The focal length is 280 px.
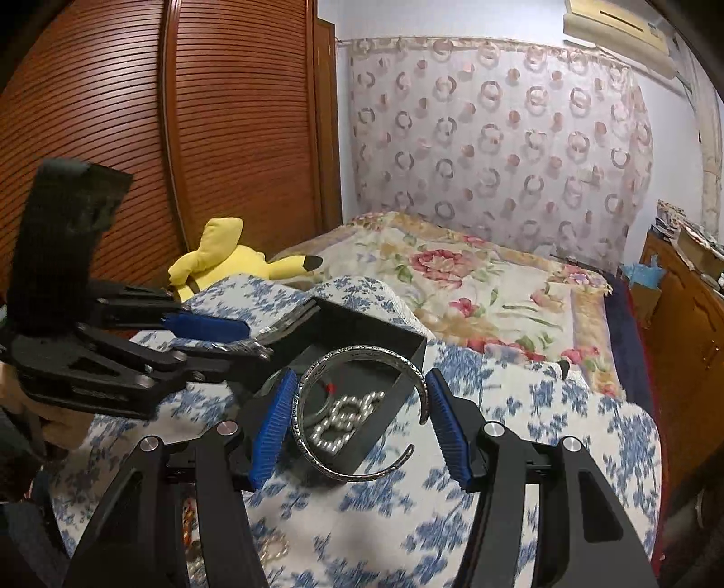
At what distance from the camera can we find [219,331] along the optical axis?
17.1cm

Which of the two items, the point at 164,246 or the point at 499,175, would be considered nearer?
the point at 164,246

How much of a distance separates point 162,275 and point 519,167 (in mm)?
1990

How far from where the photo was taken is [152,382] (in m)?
0.087

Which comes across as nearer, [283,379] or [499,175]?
[283,379]

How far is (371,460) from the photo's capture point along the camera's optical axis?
196mm

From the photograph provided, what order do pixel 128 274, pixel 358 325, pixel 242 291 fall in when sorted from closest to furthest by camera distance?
pixel 358 325 → pixel 242 291 → pixel 128 274

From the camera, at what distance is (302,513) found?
6.26 inches

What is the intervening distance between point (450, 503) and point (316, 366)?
15.1 cm

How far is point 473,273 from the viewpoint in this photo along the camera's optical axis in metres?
1.012

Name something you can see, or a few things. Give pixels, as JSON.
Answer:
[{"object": "silver cuff bangle", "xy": [362, 407]}]

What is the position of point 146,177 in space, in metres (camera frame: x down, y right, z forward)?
(-0.400, -0.668, 0.609)

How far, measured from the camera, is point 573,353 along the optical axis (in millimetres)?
611

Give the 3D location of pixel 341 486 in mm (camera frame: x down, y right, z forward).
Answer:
(136, -14, 179)

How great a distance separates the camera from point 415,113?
5.375 feet

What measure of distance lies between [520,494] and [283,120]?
50.60 inches

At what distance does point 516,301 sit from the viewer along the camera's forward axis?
2.802 feet

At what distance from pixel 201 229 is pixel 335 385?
0.844 meters
